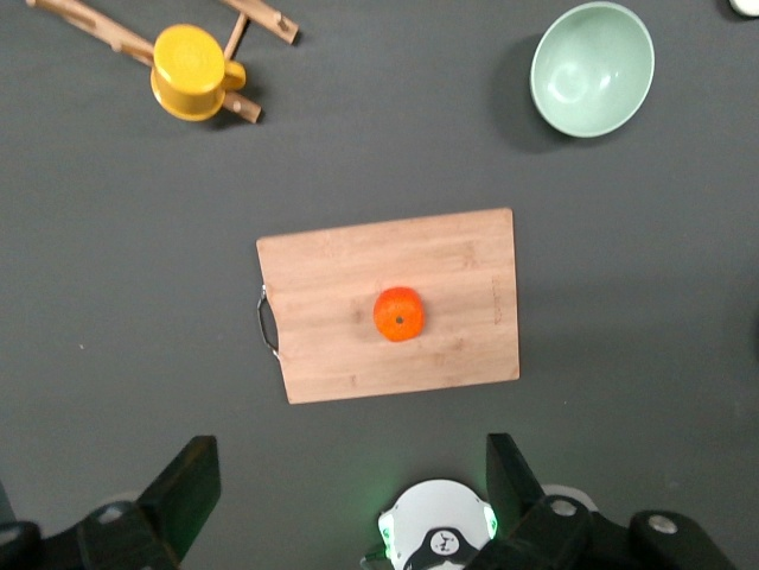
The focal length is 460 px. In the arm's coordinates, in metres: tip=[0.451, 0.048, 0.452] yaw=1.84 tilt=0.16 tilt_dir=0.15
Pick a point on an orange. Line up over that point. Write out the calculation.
Orange: at (399, 311)
Where the gripper would land: (381, 253)
Error right in the image ≈ 0.021 m
Error up in the image ≈ -0.063 m
Image right, in the arm's axes = (cos(yaw), sin(yaw)) = (cos(1.84), sin(1.84)) = (-0.266, 0.964)
Image up, in the arm's axes = (-sin(yaw), cos(yaw)) = (-0.964, -0.266)
Move = error right * image right + error up * image up = 0.021 * (-0.266, 0.964) + (-0.063) * (-0.964, -0.266) = (0.055, 0.037) m
Target = tip + move = (0.451, 0.048) + (0.055, 0.037) = (0.506, 0.085) m
Distance to move = sqrt(0.055^2 + 0.037^2) = 0.066 m
Lined up before the move (within 0.02 m)? 0.066 >= 0.02, so no
